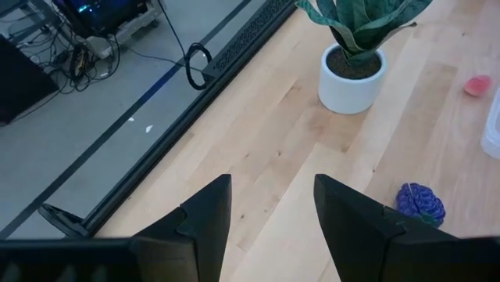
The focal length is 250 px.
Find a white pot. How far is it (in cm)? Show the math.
Position in the image: (348, 95)
Edge pixels: (320, 76), (380, 84)
Apparent size = √((380 - 320)² + (84 - 76)²) = 61 px
True size ≈ 9.0 cm
Distance = focal length · true size / apparent size = 250 · 9.0 / 61 = 36.9 cm
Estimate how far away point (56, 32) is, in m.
2.34
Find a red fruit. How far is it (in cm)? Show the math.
Position in the image: (478, 85)
Edge pixels: (473, 95), (483, 75)
Apparent size = √((483 - 473)² + (95 - 75)²) = 22 px
True size ≈ 3.2 cm
Distance = focal length · true size / apparent size = 250 · 3.2 / 22 = 36.4 cm
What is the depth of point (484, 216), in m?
0.31
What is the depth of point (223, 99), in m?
0.48
